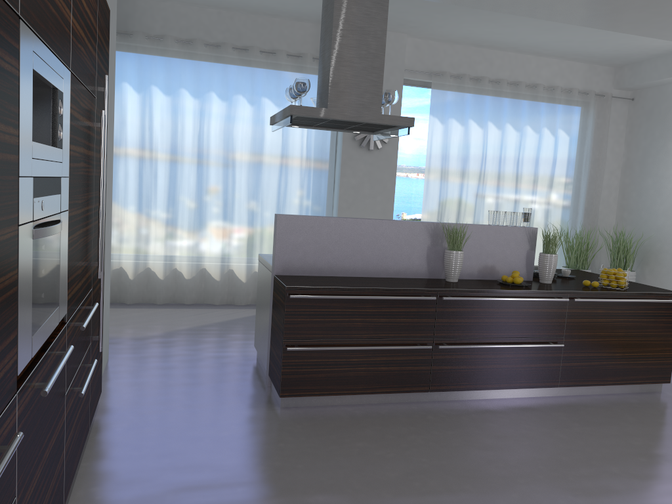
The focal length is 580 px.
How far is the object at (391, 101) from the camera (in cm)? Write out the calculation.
Endpoints: (394, 90), (389, 115)
True size ~ 20.6 cm
Size in pixels = sqrt((394 - 389)**2 + (115 - 90)**2) = 25 px
Distance from the camera = focal length * true size / size in pixels = 580 * 20.6 / 25 = 477.9 cm
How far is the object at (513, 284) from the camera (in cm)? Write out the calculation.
Endpoints: (498, 283), (531, 284)
True size ~ 25.8 cm
Size in pixels = sqrt((531 - 498)**2 + (284 - 283)**2) = 33 px
Distance from the camera = focal length * true size / size in pixels = 580 * 25.8 / 33 = 453.5 cm
